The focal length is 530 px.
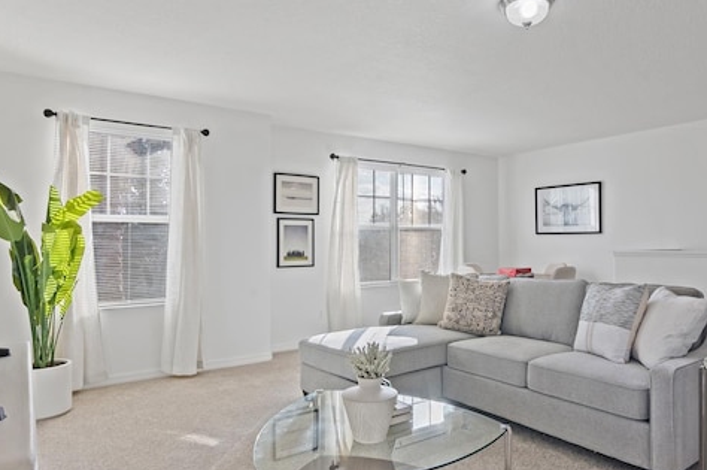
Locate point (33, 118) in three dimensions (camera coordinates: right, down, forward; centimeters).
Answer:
(-243, -88, 421)

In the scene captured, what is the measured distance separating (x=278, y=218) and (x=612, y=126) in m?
3.71

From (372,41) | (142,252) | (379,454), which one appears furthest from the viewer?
(142,252)

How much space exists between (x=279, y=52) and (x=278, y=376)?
2646 millimetres

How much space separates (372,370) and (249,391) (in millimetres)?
2238

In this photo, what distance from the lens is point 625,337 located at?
2797mm

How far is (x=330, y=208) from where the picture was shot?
6.01 meters

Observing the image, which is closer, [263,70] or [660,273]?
[263,70]

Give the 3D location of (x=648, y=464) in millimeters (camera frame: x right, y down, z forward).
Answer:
(1409, 1098, 2404)

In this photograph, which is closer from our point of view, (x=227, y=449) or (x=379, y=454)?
(x=379, y=454)

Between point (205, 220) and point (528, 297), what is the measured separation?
115 inches

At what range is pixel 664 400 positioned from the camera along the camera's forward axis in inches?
93.4

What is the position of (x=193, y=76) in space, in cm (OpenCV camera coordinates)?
(-121, -120, 410)

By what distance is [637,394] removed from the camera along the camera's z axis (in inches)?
97.0

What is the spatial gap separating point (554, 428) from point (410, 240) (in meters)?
3.98

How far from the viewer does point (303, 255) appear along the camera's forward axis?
5.82m

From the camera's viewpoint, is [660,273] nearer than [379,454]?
No

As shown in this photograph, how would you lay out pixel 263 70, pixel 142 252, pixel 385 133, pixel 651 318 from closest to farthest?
1. pixel 651 318
2. pixel 263 70
3. pixel 142 252
4. pixel 385 133

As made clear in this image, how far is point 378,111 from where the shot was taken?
502 centimetres

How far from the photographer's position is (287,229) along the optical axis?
5.69 metres

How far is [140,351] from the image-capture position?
15.2 ft

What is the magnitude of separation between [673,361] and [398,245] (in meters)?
4.24

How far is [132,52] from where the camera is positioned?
3626 millimetres
